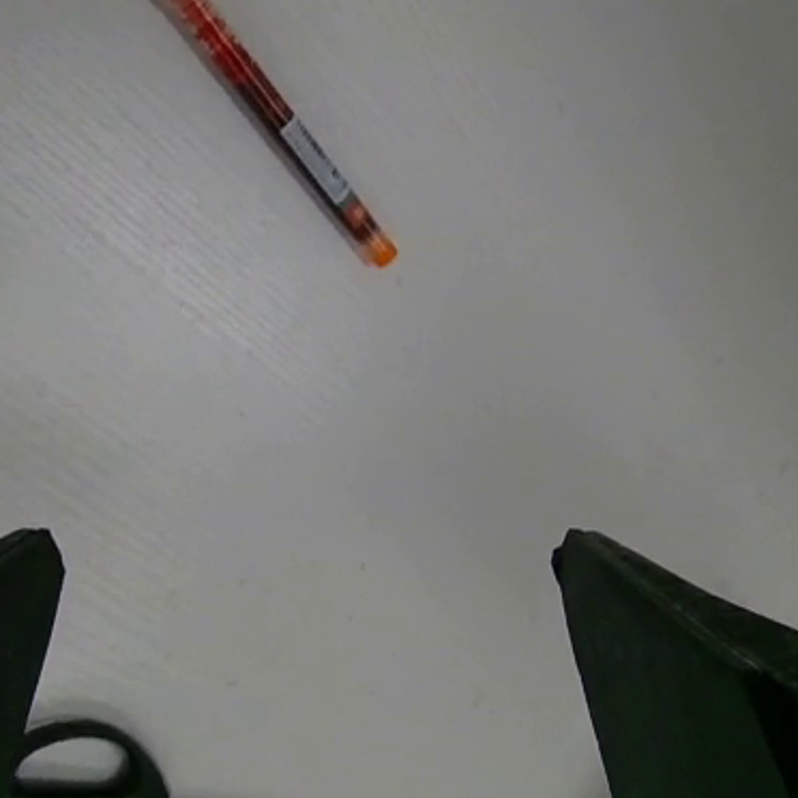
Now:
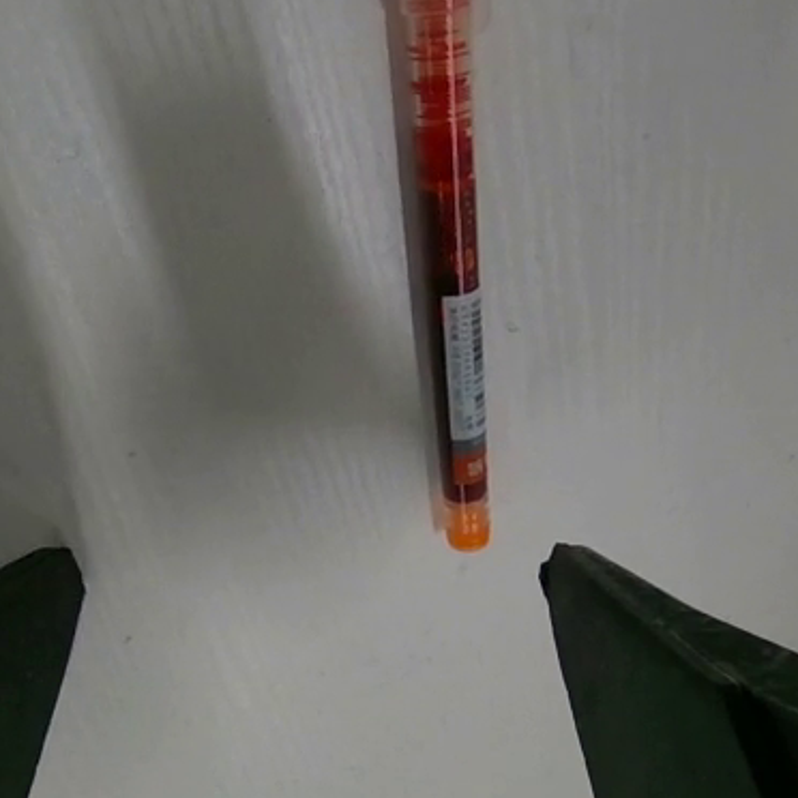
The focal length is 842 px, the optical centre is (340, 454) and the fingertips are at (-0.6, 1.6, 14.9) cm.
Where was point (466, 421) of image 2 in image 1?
[336, 189]
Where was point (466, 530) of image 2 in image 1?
[380, 251]
